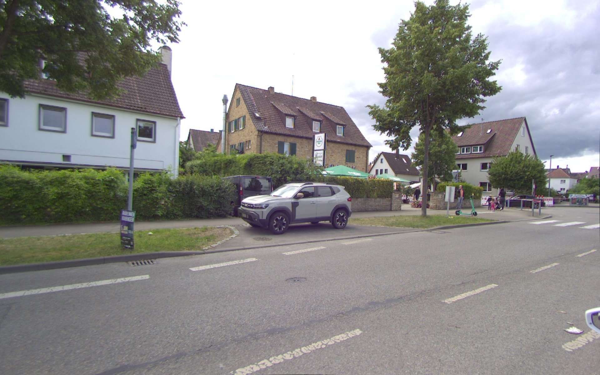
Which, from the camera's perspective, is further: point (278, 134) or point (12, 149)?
point (278, 134)

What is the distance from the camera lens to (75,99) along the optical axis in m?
18.6

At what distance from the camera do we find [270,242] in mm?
8311

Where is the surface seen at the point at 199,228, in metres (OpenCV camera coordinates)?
(-3.44, 1.26, 10.31)

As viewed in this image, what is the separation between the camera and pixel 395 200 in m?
20.8

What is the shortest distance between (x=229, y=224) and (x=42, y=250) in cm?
534

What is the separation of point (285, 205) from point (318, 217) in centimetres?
152

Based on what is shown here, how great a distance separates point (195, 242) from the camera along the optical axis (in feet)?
25.6

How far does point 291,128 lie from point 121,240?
26224 mm

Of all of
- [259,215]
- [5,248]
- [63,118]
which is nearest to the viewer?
[5,248]

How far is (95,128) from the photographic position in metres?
19.5

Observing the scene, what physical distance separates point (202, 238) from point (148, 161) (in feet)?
50.3

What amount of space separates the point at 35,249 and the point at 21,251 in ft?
0.93

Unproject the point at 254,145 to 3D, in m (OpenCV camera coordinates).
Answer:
(-4.67, -4.12, 29.83)

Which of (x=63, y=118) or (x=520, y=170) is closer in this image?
(x=63, y=118)

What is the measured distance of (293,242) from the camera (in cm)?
847

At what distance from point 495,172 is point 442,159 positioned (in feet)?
26.9

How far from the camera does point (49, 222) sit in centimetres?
1014

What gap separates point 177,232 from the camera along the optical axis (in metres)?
9.38

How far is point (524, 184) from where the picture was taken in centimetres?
4061

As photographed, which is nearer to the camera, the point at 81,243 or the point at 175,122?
the point at 81,243

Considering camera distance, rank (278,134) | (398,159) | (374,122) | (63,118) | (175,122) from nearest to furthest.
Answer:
(374,122) → (63,118) → (175,122) → (278,134) → (398,159)

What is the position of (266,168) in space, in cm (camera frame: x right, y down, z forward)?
(-194, -109, 1657)
